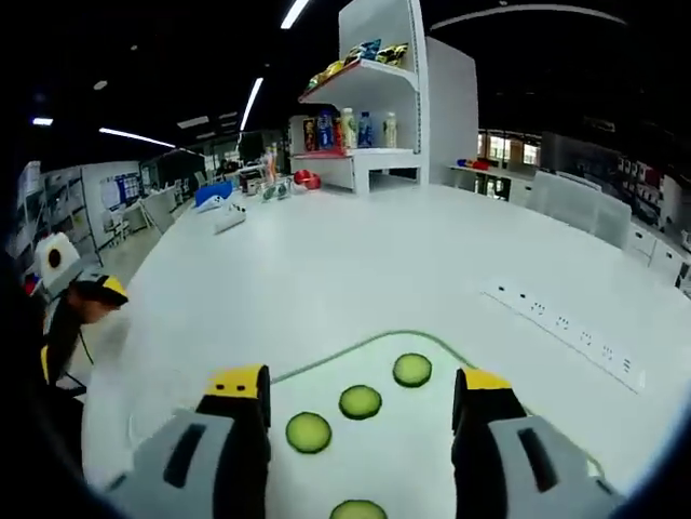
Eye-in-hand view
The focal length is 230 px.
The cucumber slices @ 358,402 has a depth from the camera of 14 cm.
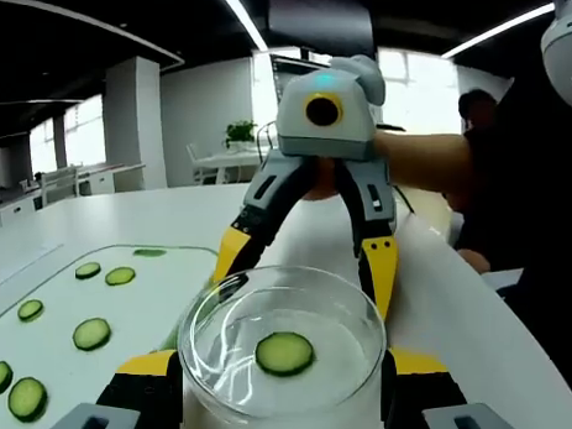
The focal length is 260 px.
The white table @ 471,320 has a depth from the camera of 14 cm.
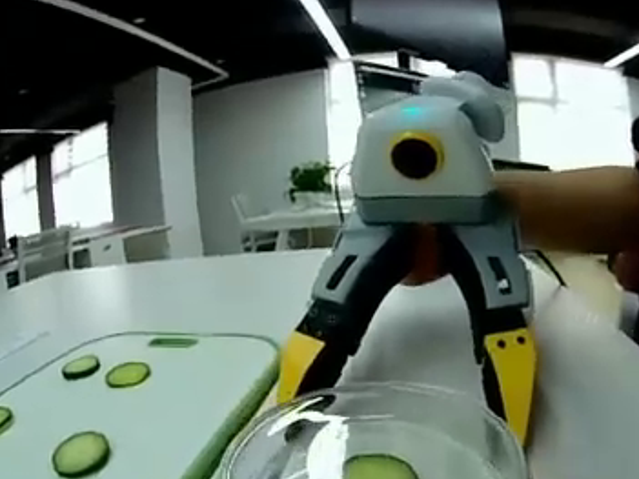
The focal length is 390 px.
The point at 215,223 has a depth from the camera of 515 cm.
